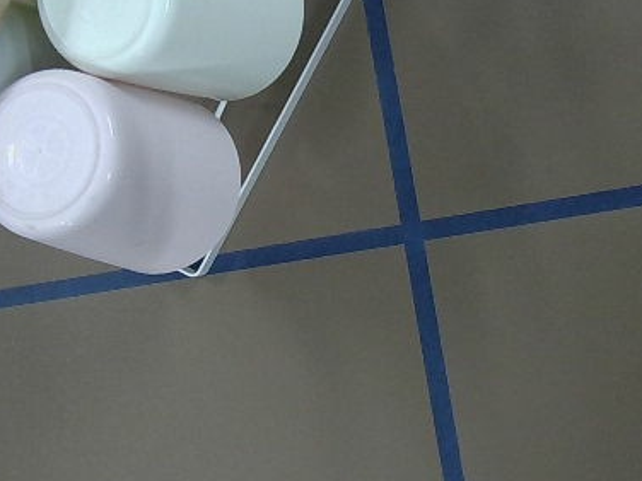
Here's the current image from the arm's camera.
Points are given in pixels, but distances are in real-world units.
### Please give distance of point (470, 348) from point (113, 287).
~7.4 inches

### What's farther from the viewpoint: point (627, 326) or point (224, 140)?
point (627, 326)

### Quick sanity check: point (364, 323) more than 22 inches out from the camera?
nope

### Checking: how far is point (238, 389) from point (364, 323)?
~2.9 inches

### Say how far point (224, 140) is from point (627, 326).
~8.4 inches

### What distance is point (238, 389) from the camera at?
~16.3 inches

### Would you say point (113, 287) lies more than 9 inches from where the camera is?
yep

